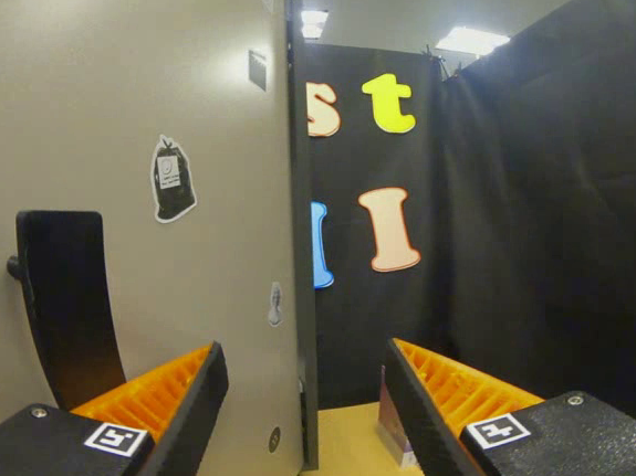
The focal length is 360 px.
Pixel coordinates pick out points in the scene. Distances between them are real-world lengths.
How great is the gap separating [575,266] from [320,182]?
831 mm

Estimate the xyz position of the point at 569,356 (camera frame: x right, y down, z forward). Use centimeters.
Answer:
(62.7, 36.7, 70.8)

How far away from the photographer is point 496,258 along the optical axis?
3.474ft

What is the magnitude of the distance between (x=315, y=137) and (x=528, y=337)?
1.00 metres

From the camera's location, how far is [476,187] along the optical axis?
119.1 centimetres

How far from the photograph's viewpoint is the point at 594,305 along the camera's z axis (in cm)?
66.2

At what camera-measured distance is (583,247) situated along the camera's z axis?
0.72m

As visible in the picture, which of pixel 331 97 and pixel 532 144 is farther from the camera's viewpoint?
pixel 331 97

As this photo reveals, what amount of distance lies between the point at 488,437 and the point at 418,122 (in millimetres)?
1467

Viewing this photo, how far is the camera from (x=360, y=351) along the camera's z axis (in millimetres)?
1131

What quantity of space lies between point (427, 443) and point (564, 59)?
1093 mm

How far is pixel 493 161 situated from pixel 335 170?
54.6 centimetres

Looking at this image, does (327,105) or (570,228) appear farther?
(327,105)

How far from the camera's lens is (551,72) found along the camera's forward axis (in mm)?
776

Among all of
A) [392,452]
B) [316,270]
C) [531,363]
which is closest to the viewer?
[392,452]

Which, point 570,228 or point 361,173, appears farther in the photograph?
point 361,173

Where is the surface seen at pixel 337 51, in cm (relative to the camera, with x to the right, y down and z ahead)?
(8.9, -88.4, 131.8)

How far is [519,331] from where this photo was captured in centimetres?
91.0

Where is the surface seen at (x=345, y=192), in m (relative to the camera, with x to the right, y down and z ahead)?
(0.093, -0.173, 1.203)

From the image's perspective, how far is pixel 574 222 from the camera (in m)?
0.75

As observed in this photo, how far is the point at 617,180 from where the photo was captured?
60.7 cm

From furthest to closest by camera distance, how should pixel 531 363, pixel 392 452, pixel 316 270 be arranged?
pixel 316 270
pixel 531 363
pixel 392 452

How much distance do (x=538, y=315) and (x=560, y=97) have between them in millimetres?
687
